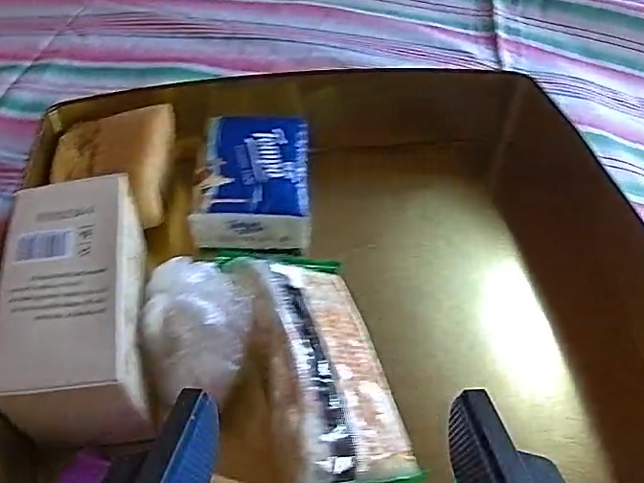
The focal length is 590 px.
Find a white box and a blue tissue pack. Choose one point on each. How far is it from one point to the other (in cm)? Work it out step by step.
White box: pixel (68, 287), depth ≈ 20.0 cm
Blue tissue pack: pixel (255, 181), depth ≈ 26.9 cm
Offset in the image plane ≈ 7.5 cm
Depth offset = 26.9 - 20.0 = 6.9 cm
Straight-line distance = √(offset in the image plane² + depth offset²) = √(7.5² + 6.9²) = 10.2 cm
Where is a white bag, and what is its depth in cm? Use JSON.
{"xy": [188, 325], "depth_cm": 21.3}
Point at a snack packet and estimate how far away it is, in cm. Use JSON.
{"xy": [336, 373], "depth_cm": 20.7}
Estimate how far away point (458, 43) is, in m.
0.45
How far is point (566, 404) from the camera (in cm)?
24.5
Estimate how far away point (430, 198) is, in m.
0.32
